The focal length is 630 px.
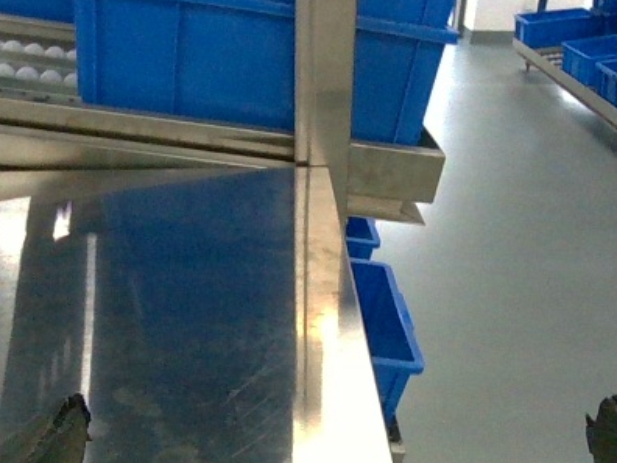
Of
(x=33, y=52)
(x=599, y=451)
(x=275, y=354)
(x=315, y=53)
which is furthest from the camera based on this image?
(x=33, y=52)

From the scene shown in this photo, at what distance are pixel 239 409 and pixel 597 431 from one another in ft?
1.018

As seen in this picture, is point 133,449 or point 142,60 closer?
point 133,449

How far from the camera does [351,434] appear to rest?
1.213 feet

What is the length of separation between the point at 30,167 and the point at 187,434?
0.515m

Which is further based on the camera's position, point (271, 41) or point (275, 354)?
point (271, 41)

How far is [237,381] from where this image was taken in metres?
0.411

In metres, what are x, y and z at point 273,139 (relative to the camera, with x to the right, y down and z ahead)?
(-0.044, -0.115, 0.792)

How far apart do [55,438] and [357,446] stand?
11.71 inches

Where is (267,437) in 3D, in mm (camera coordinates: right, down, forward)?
(-25, 124, 365)

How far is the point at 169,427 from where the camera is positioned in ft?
1.213

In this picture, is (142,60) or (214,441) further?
(142,60)

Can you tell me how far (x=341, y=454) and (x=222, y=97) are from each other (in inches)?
22.19

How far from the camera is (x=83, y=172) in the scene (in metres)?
0.737

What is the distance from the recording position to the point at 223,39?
0.777 m

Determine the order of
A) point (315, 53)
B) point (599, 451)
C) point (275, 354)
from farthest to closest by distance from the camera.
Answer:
point (315, 53), point (275, 354), point (599, 451)

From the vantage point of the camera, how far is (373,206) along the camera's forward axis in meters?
0.860

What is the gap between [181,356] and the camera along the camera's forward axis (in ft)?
1.423

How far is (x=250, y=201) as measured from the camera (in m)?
0.672

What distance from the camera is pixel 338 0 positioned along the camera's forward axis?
672 millimetres

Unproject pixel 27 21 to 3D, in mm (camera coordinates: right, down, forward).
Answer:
(-518, -388, 1143)

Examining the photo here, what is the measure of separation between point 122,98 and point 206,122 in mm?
124

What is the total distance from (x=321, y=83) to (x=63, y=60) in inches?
22.04
